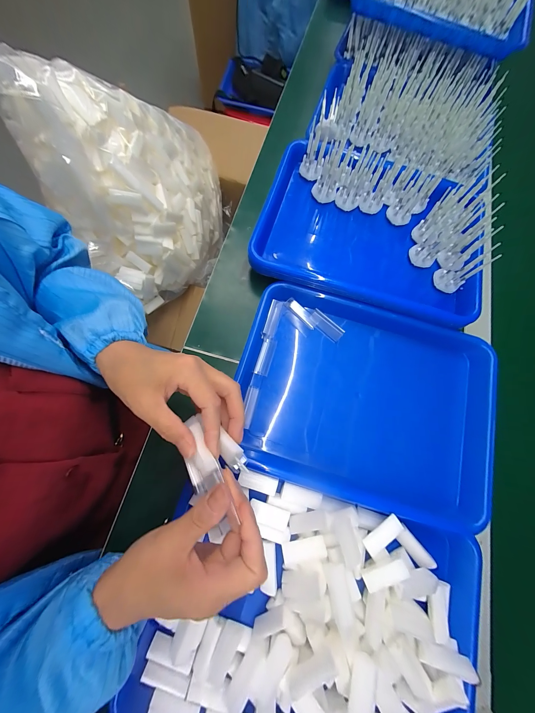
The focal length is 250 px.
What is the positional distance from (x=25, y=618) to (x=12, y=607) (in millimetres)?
25

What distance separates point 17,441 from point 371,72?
2.672 feet

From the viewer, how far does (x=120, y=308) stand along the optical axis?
260 mm

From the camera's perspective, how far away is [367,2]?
0.436 metres

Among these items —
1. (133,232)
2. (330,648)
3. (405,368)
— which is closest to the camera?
(330,648)

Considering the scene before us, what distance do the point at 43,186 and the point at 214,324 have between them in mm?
324

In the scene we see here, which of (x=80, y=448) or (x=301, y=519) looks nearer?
(x=80, y=448)

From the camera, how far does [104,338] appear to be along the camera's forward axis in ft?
0.759

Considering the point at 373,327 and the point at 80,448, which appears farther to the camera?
the point at 373,327

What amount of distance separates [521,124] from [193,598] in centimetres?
163.1

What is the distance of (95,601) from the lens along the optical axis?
0.177 metres

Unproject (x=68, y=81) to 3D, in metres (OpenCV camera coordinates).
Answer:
(-0.267, -0.368, 0.330)

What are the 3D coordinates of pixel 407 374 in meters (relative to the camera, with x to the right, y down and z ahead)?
(0.204, 0.026, 0.358)

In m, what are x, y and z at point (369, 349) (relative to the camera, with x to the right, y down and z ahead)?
(0.150, -0.010, 0.362)

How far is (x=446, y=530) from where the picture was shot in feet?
0.903

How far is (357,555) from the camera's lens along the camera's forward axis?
257mm

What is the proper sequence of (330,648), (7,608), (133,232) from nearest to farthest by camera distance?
1. (7,608)
2. (330,648)
3. (133,232)

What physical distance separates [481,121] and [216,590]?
72.7 cm

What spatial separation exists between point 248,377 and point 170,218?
1.100ft

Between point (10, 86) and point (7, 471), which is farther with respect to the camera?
point (10, 86)

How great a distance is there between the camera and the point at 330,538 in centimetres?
26.4

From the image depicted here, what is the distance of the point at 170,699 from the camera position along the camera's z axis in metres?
0.228

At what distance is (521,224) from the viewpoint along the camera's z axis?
2.857 ft
